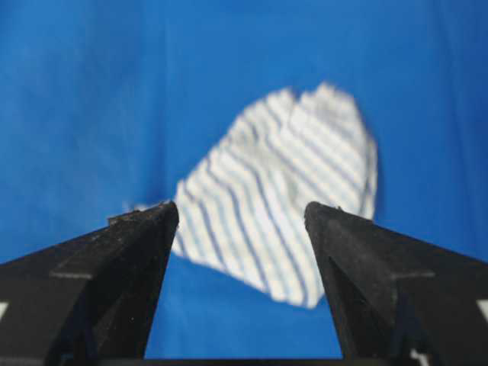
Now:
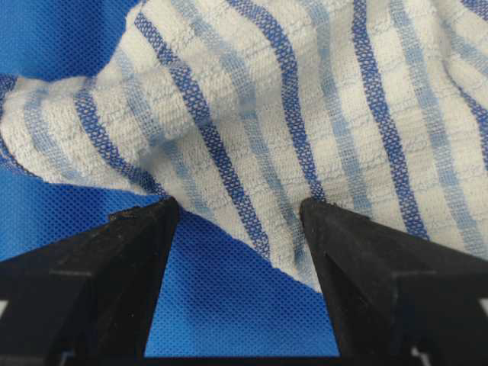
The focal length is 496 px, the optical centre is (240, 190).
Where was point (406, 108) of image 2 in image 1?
[264, 211]
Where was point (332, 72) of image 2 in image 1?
[238, 200]
